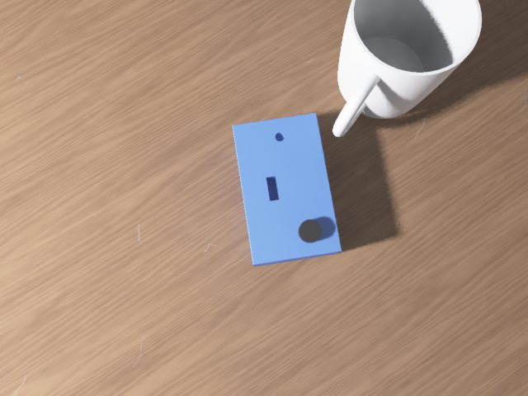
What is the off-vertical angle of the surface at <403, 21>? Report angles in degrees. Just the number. 5
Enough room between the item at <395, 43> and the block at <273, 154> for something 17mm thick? no
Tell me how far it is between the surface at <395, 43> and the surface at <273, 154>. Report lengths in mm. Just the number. 164
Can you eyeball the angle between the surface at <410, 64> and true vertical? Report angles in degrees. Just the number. 90
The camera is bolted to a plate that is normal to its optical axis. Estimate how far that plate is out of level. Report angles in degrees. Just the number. 11
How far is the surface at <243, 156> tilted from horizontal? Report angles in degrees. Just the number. 0
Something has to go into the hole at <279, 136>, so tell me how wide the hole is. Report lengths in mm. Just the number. 7
